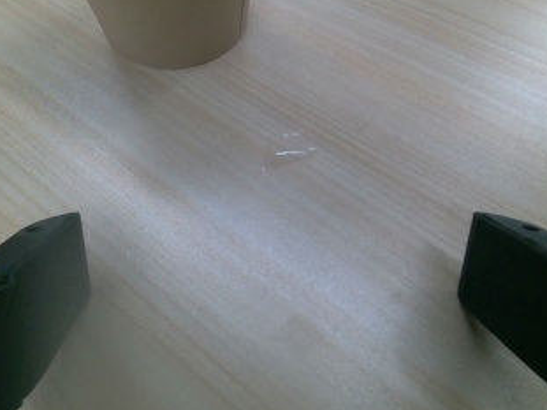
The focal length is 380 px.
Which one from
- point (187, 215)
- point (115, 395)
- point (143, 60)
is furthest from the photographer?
point (143, 60)

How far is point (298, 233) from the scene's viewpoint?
10.7cm

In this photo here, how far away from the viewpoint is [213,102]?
125mm

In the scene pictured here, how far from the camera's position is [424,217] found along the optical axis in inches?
4.41

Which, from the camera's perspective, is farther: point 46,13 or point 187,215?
point 46,13

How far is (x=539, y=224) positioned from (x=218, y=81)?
0.105m

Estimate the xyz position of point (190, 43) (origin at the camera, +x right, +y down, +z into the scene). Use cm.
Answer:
(-2.7, -5.2, 12.1)

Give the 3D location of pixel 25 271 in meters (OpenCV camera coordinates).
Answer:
(-0.041, 0.011, 0.060)

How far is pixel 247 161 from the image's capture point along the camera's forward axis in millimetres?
116

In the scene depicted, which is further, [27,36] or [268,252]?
[27,36]

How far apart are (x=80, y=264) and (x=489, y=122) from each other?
0.128 m

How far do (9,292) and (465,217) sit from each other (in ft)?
0.365

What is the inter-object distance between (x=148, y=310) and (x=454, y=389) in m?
0.075

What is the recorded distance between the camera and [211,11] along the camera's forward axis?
114mm

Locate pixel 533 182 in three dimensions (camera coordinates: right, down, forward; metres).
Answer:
(0.077, -0.007, 0.120)

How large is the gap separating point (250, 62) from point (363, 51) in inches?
1.60

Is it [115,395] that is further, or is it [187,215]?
[187,215]

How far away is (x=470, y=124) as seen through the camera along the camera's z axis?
0.420 feet

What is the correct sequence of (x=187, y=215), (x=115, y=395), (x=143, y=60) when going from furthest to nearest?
(x=143, y=60) > (x=187, y=215) > (x=115, y=395)

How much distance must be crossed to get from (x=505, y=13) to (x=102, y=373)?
0.604 feet

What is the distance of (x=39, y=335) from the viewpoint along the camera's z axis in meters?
0.064

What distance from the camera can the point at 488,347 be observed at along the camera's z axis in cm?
9.8

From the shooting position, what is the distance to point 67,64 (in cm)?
12.8
